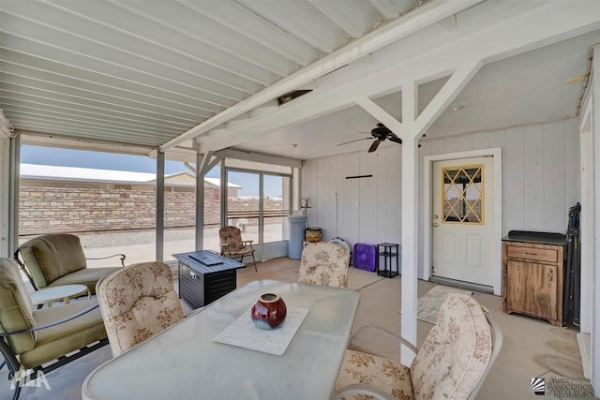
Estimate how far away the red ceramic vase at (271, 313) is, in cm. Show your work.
Endpoints: (268, 292), (268, 330)
True size ≈ 18.9 cm
Size in the image = 330 - 292 = 38 px
Focal length ≈ 260 px
Depth = focal length × true size / size in the image = 260 × 18.9 / 38 = 129.3 cm
